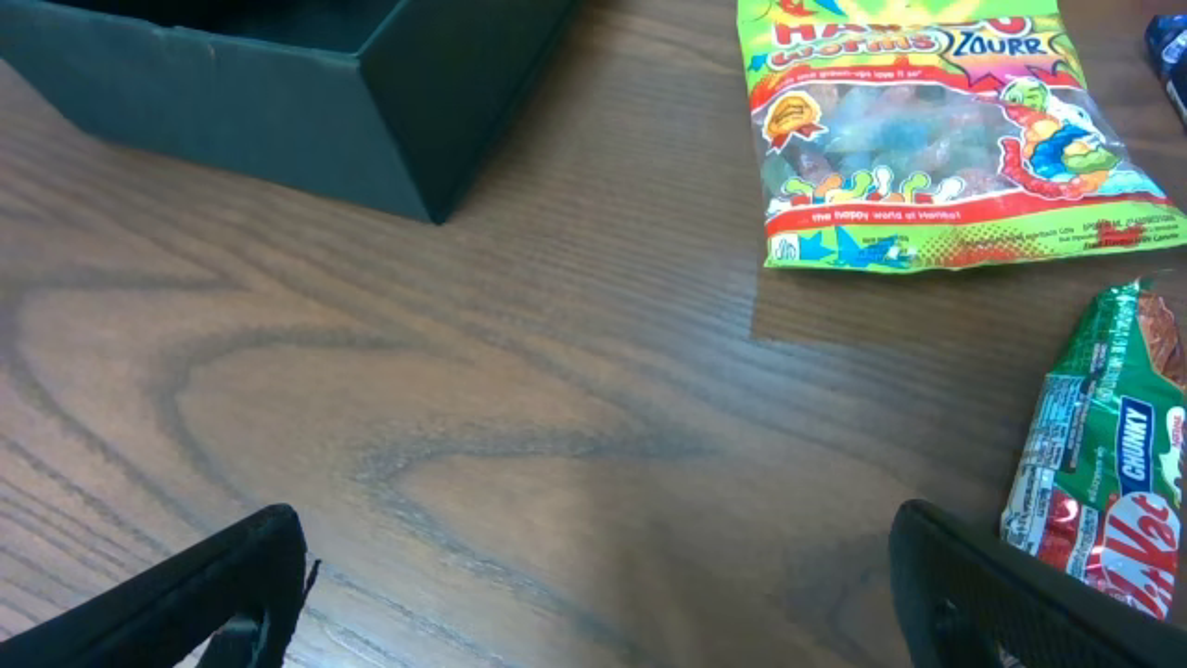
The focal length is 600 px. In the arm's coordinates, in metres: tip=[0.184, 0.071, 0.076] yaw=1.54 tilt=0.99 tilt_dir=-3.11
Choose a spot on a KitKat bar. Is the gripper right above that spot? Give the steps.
KitKat bar: at (1089, 516)
Going straight down, the gripper lands at: (617, 620)
Gap right in the picture ≈ 0.124 m
Gap up in the picture ≈ 0.022 m
Picture right, in the arm's axes = (cos(yaw), sin(yaw)) = (cos(1.54), sin(1.54)) = (0.031, 1.000)
Picture up, in the arm's axes = (-sin(yaw), cos(yaw)) = (-1.000, 0.031)
Move = gap right · picture right + gap up · picture up = 0.124 · (0.031, 1.000) + 0.022 · (-1.000, 0.031) = (-0.018, 0.125) m
New position = tip + move = (0.184, 0.071) + (-0.018, 0.125) = (0.166, 0.196) m
Length of the move = √((-0.018)² + 0.125²) = 0.126 m
Lined up (within 0.02 m)? 0.126 ≥ 0.02, so no
